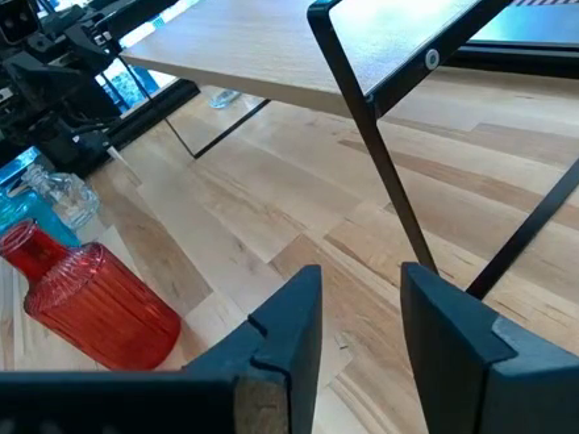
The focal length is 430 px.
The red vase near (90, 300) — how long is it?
approx. 13.1 cm
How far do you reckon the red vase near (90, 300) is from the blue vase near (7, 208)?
approx. 26.1 cm
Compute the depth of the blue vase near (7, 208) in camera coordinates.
approx. 44.5 cm
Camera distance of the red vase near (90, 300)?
approx. 26.9 cm
